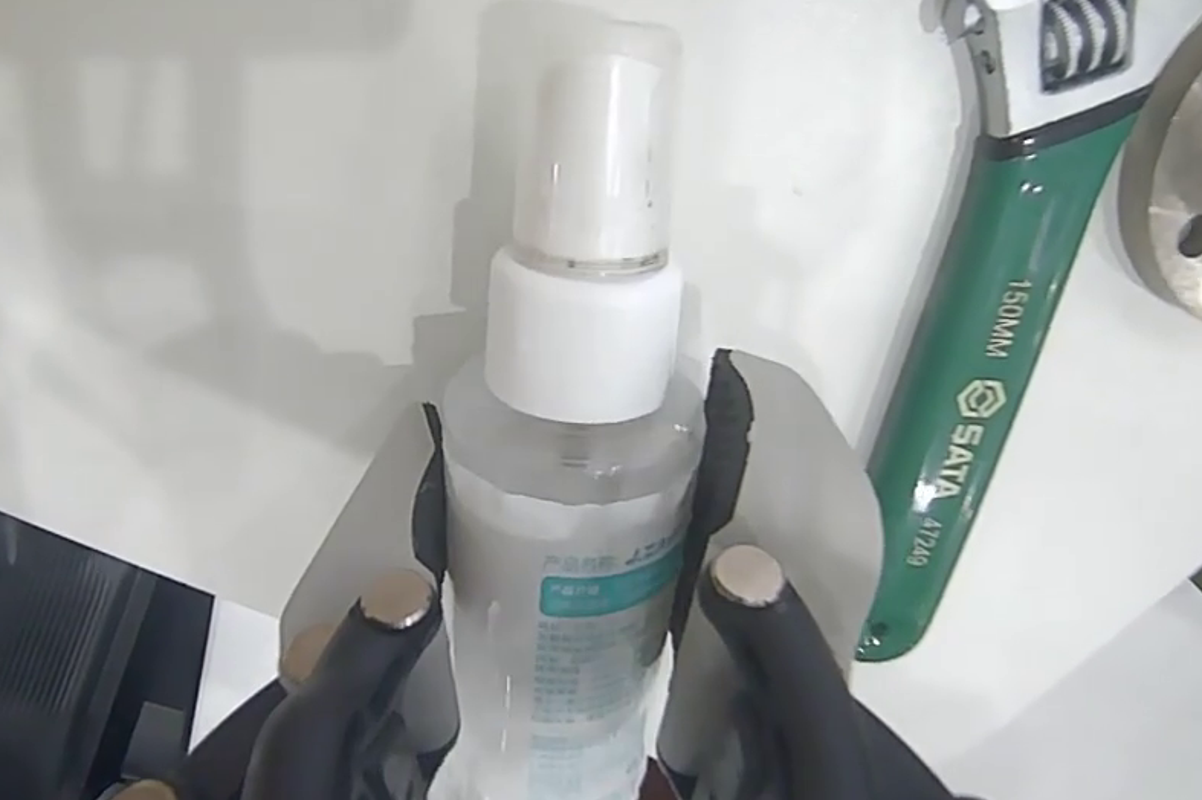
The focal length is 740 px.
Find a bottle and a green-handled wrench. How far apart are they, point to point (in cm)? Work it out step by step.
Bottle: pixel (575, 429), depth ≈ 9.3 cm
Green-handled wrench: pixel (1069, 9), depth ≈ 9.1 cm
Offset in the image plane ≈ 8.6 cm
Depth offset = 9.3 − 9.1 = 0.2 cm
Straight-line distance = √(offset in the image plane² + depth offset²) = √(8.6² + 0.2²) = 8.6 cm
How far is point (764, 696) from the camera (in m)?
0.071
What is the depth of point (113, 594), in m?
0.591
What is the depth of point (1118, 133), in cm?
10.0
